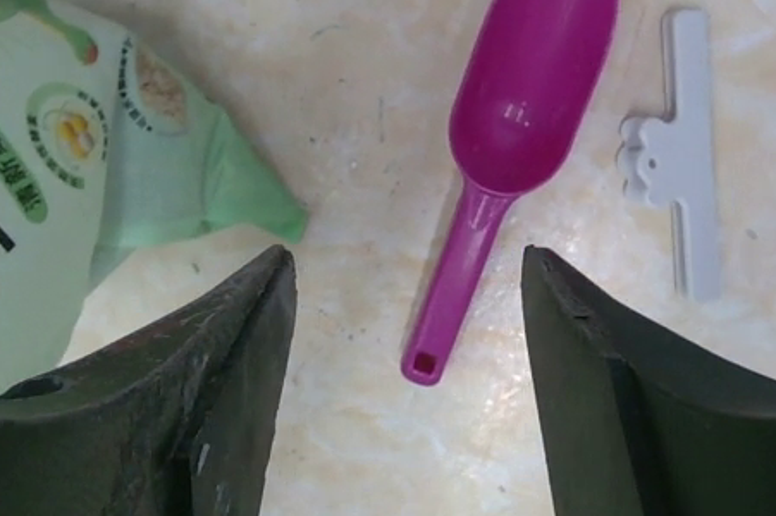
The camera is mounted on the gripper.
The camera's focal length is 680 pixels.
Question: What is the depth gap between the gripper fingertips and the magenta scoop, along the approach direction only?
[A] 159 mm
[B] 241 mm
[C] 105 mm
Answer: [A] 159 mm

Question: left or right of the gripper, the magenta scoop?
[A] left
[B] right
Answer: [B] right

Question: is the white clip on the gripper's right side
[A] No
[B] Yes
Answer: [B] Yes

